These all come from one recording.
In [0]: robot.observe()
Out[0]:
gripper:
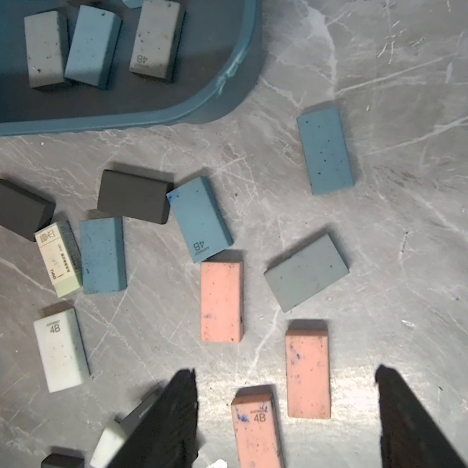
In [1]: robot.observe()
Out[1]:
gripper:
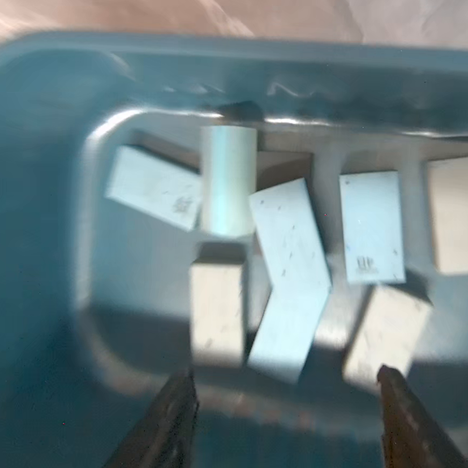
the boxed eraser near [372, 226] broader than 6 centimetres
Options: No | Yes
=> No
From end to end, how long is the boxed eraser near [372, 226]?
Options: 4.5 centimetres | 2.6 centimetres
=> 4.5 centimetres
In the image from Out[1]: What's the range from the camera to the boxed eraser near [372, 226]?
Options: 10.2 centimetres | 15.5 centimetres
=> 15.5 centimetres
